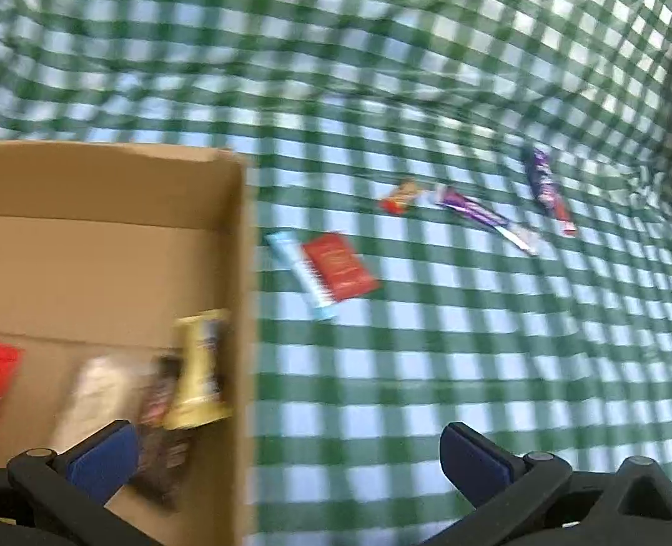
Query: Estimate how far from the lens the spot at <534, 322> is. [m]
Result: 0.528 m
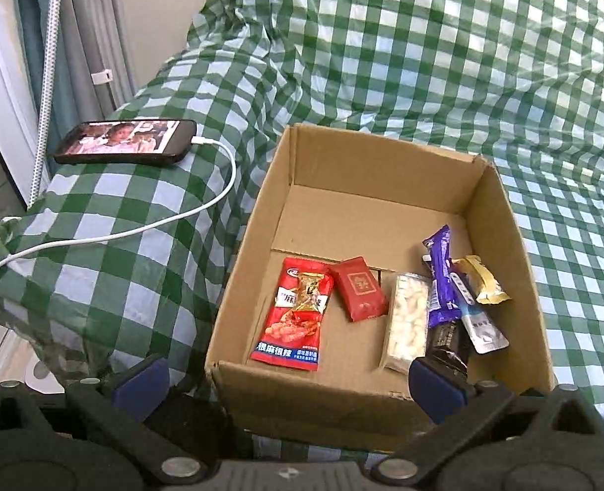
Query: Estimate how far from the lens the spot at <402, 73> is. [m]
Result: 0.669 m
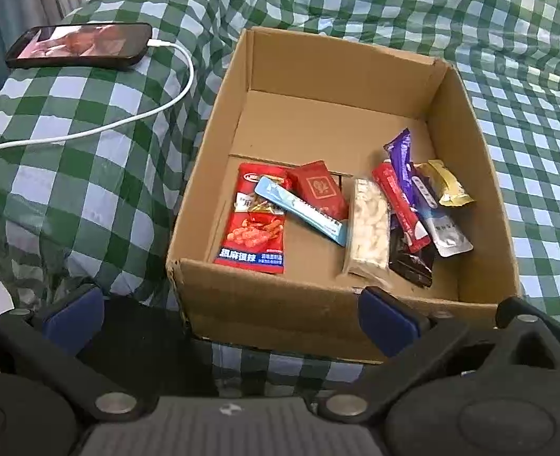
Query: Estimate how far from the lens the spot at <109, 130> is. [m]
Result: 0.313 m
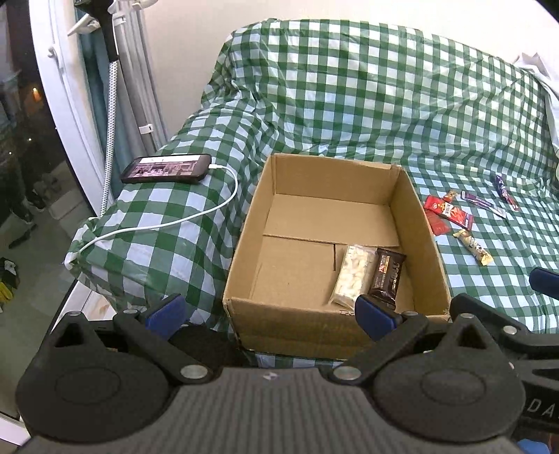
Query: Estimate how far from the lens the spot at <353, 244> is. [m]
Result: 0.467 m
